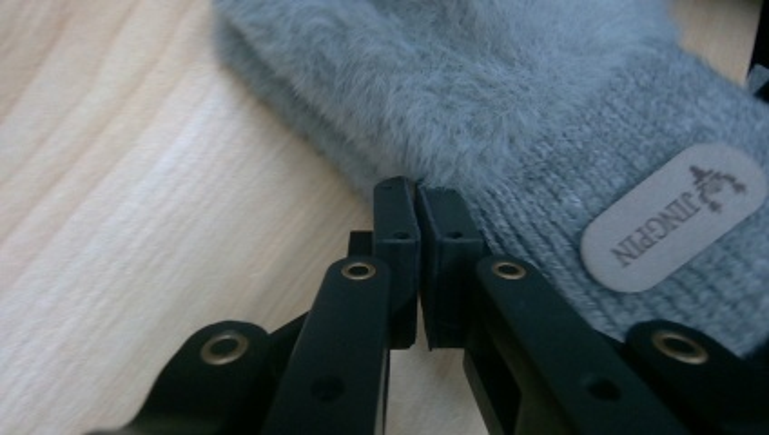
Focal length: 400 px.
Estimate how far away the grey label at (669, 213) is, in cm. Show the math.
Actual span ≈ 2.2 cm
Endpoints: (645, 180), (699, 252)
Apparent span = √((699 − 645)² + (252 − 180)²) = 90 px
Depth = focal length × actual span / apparent span = 400 × 2.2 / 90 = 9.8 cm
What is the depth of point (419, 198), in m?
0.10
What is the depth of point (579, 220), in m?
0.10
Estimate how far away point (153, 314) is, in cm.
11.5
